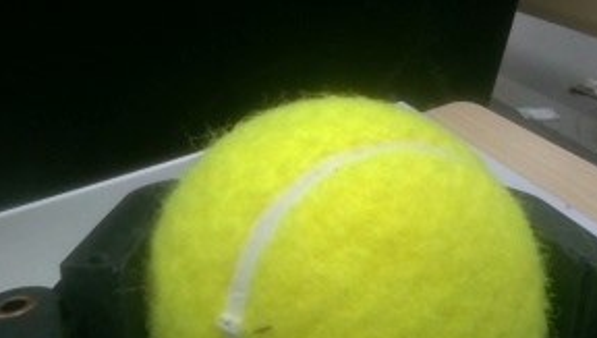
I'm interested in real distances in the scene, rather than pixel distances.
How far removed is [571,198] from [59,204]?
39.7cm

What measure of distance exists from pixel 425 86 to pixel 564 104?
29.63 inches

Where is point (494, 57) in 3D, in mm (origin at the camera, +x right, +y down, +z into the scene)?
(536, -306, 1252)

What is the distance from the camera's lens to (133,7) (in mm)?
848

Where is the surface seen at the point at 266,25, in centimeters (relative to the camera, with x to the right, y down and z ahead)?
(-7.3, -32.5, 102.8)

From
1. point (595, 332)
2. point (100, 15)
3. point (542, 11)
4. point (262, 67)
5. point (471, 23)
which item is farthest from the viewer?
point (542, 11)

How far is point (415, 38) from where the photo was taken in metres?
1.288

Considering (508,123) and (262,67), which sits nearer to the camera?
(508,123)

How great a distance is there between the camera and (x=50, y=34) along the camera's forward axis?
81.3 cm

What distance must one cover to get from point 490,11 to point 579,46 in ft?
4.478

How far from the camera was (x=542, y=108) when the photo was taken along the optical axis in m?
1.799

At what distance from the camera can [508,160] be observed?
0.439 m

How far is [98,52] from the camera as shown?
87.0 centimetres

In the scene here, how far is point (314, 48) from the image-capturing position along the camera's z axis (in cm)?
114.5

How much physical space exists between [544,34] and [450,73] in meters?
1.376

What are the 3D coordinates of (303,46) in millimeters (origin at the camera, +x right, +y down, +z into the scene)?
(13, -302, 1120)

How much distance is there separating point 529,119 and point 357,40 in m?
0.909

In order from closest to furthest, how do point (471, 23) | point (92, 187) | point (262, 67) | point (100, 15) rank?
1. point (92, 187)
2. point (100, 15)
3. point (262, 67)
4. point (471, 23)

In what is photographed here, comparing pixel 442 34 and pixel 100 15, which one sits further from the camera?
pixel 442 34

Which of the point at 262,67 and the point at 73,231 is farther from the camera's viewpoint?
the point at 262,67

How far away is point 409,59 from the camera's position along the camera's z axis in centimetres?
134.0

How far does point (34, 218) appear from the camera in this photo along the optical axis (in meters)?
0.219

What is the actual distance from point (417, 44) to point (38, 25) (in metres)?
0.979
